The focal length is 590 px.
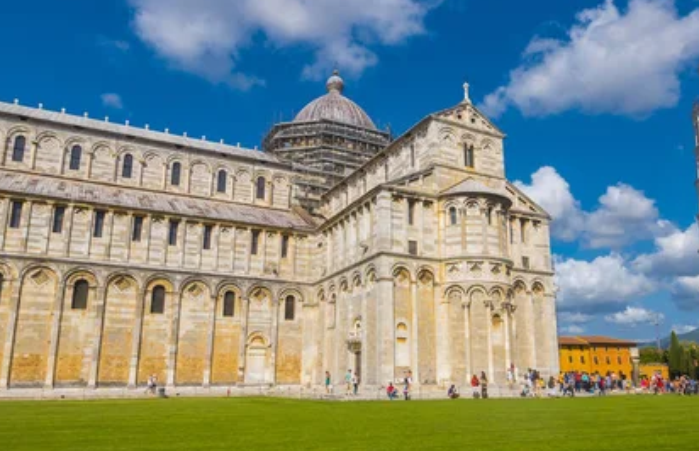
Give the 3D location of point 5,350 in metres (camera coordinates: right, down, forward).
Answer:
(-18.94, 6.96, 34.06)

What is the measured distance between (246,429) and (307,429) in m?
1.46

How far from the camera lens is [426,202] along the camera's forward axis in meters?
36.0

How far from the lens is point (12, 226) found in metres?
36.1

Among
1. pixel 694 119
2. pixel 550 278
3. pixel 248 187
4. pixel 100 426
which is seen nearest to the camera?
pixel 100 426

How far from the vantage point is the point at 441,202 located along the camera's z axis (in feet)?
118

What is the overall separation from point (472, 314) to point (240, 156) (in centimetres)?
2387

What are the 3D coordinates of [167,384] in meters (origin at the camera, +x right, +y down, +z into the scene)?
(-11.08, 9.74, 36.65)

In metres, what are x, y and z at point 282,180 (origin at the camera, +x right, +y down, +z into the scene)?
(-5.41, -3.66, 49.06)

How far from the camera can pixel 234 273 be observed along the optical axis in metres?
40.0

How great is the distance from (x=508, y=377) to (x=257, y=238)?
19722 mm

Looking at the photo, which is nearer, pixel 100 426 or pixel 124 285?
pixel 100 426

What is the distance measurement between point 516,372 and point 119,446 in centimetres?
2649

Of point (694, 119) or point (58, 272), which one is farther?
point (694, 119)

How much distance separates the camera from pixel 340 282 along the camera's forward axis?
127ft

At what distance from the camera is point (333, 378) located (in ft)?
122

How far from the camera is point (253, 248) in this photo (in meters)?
41.6

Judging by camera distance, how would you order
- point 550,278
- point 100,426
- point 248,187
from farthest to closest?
point 248,187 → point 550,278 → point 100,426

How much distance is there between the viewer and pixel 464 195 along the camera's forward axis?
34962 millimetres

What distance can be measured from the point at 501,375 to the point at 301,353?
572 inches

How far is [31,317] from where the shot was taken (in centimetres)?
3508

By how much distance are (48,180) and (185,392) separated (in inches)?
675
